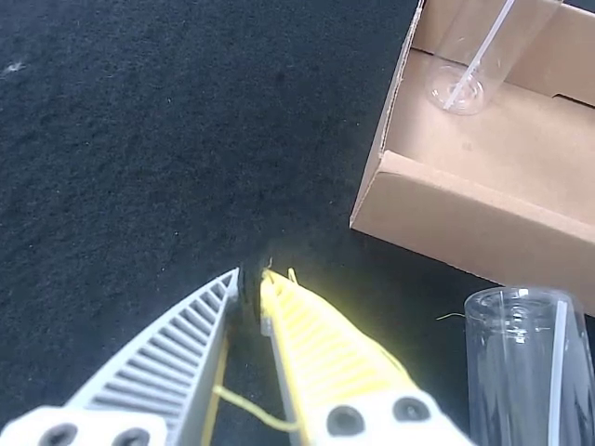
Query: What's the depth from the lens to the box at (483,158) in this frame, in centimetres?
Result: 23.9 centimetres or so.
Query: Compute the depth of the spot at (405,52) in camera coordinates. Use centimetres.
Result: Maybe 20.3 centimetres.
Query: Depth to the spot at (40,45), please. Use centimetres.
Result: Roughly 24.5 centimetres.
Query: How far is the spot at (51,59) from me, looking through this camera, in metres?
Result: Its depth is about 0.240 metres.
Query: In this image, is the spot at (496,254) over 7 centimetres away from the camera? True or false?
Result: True.
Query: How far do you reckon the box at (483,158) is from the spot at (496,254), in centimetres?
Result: It comes to 8.6 centimetres.
